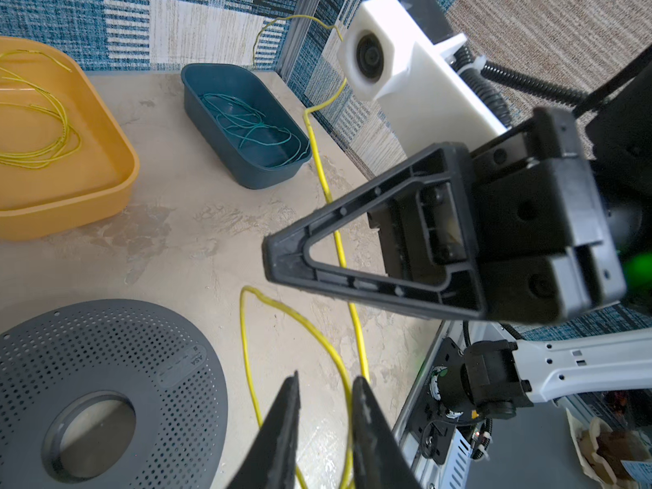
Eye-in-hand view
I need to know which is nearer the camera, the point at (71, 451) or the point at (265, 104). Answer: The point at (71, 451) is the nearer one.
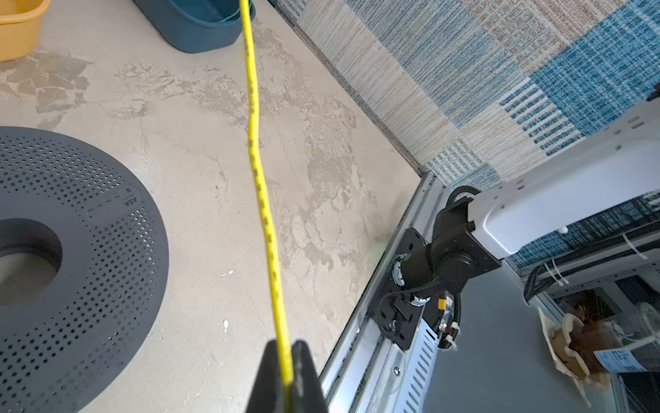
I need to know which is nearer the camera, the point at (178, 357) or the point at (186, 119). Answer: The point at (178, 357) is the nearer one.
